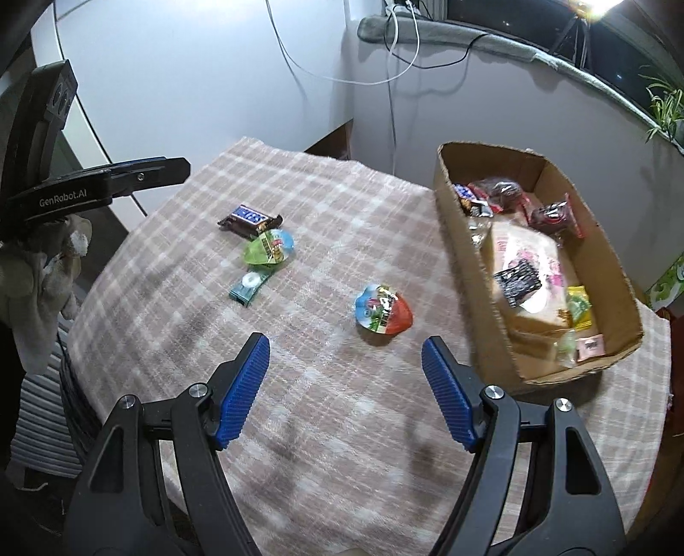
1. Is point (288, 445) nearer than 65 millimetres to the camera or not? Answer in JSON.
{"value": false}
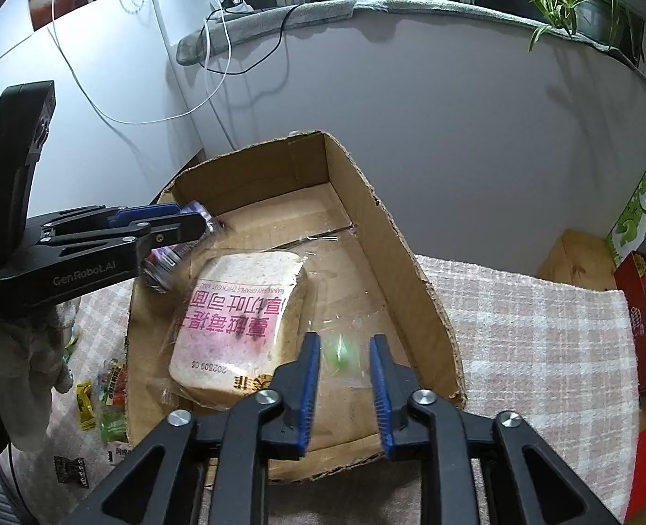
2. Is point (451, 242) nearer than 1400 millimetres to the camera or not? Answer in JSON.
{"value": true}
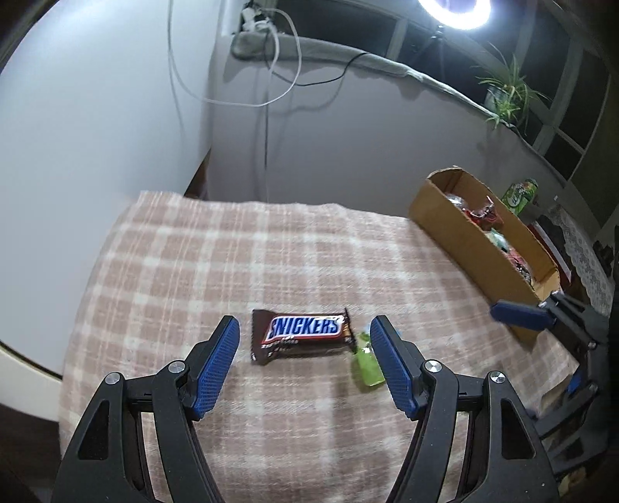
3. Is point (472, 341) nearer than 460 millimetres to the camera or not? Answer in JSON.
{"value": true}
